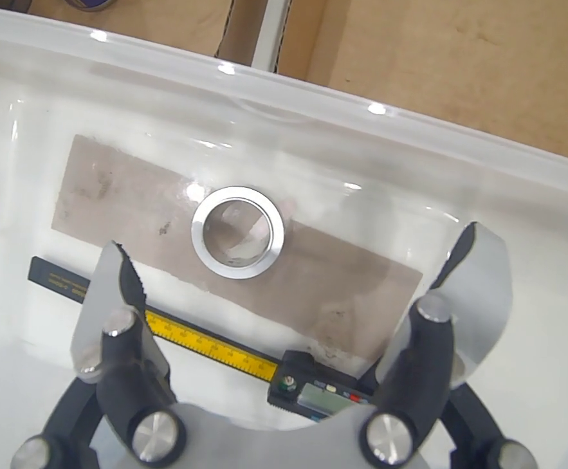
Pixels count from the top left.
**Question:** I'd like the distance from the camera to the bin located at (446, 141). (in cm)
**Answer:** about 7.5 centimeters

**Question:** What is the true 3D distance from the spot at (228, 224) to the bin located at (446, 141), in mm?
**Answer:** about 123 millimeters

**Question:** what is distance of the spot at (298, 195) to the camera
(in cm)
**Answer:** about 17.1 centimeters

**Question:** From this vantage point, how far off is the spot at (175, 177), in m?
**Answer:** about 0.171 meters

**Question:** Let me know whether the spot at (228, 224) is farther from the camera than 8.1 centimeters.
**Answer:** yes

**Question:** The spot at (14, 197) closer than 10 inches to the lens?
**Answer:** yes

